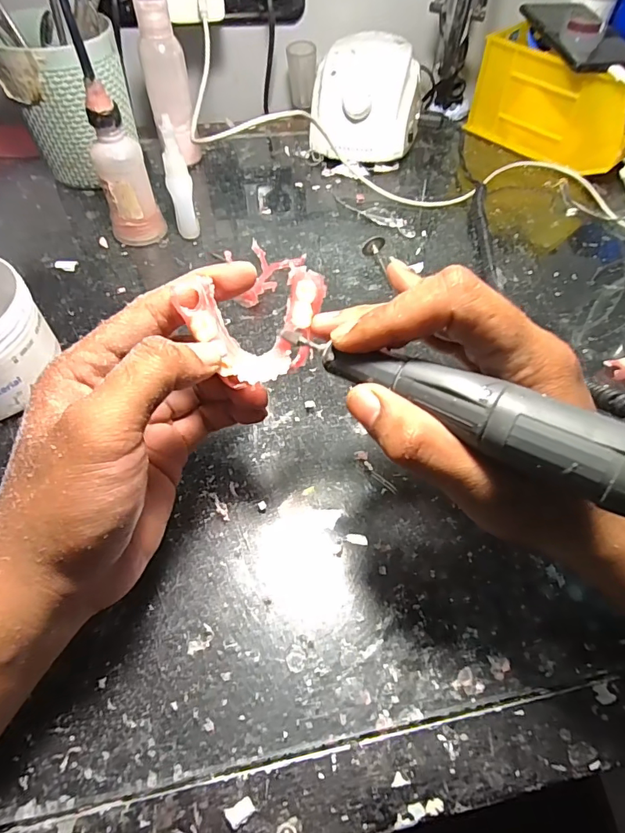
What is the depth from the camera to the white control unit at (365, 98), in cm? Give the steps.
Edge pixels: (365, 31), (365, 164)
Real size parallel to the image plane ≈ 13.7 cm
Size in the image = 164 - 31 = 133 px
Focal length ≈ 460 px
Distance from the camera = focal length · real size / size in the image = 460 · 13.7 / 133 = 47.4 cm
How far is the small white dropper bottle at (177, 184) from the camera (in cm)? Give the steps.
Edge pixels: (161, 115), (193, 240)
Real size parallel to the image plane ≈ 10.3 cm
Size in the image = √((193 - 161)² + (240 - 115)²) = 129 px
Distance from the camera = focal length · real size / size in the image = 460 · 10.3 / 129 = 36.7 cm
